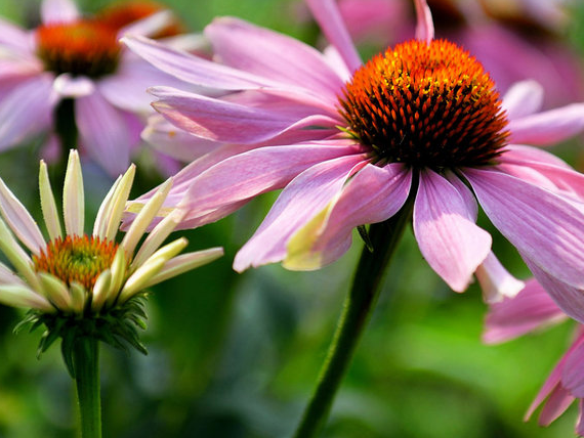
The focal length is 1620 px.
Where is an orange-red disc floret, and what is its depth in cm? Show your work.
Pixel: (426, 106)
Edges: (344, 88), (506, 125)
Span in pixels = sqrt((506 - 344)**2 + (125 - 88)**2) = 166 px
Actual span ~ 3.0 cm
Depth = focal length * actual span / span in pixels = 1620 * 3.0 / 166 = 29.3 cm
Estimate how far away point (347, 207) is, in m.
0.263
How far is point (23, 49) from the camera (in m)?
0.357
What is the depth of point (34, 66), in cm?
34.7
